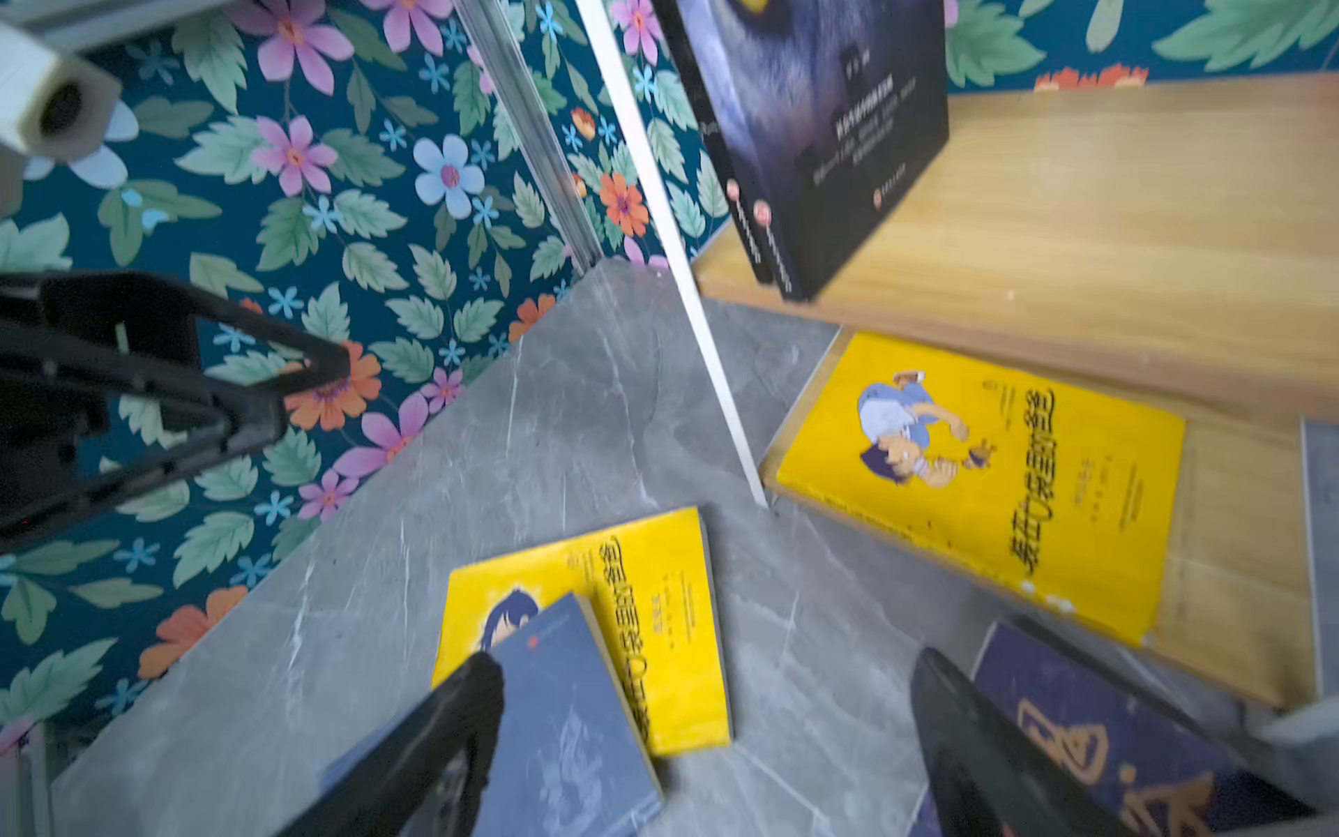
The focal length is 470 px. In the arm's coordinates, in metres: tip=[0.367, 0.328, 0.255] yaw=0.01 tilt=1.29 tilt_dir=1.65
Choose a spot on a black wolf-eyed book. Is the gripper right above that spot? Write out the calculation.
Black wolf-eyed book: at (825, 77)
Spot straight below the gripper: (809, 836)
Gap right in the image ≈ 0.065 m
Gap up in the image ≈ 0.176 m
Image right, in the arm's axes = (cos(yaw), sin(yaw)) = (cos(0.01), sin(0.01)) = (1.000, 0.010)
Image up, in the arm's axes = (-sin(yaw), cos(yaw)) = (-0.010, 1.000)
Move = gap right × image right + gap up × image up = 0.065 × (1.000, 0.010) + 0.176 × (-0.010, 1.000) = (0.063, 0.177) m
New position = tip + move = (0.367, 0.328) + (0.063, 0.177) = (0.430, 0.505) m
Distance to move = √(0.063² + 0.177²) = 0.188 m
Lined up (within 0.02 m)? 0.188 ≥ 0.02, so no
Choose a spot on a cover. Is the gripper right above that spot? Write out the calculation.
Cover: at (1020, 472)
Spot straight below the gripper: (809, 836)
Gap right in the image ≈ 0.164 m
Gap up in the image ≈ 0.149 m
Image right, in the arm's axes = (cos(yaw), sin(yaw)) = (cos(0.01), sin(0.01)) = (1.000, 0.010)
Image up, in the arm's axes = (-sin(yaw), cos(yaw)) = (-0.010, 1.000)
Move = gap right × image right + gap up × image up = 0.164 × (1.000, 0.010) + 0.149 × (-0.010, 1.000) = (0.163, 0.151) m
New position = tip + move = (0.367, 0.328) + (0.163, 0.151) = (0.530, 0.479) m
Distance to move = √(0.163² + 0.151²) = 0.222 m
Lined up (within 0.02 m)? 0.222 ≥ 0.02, so no
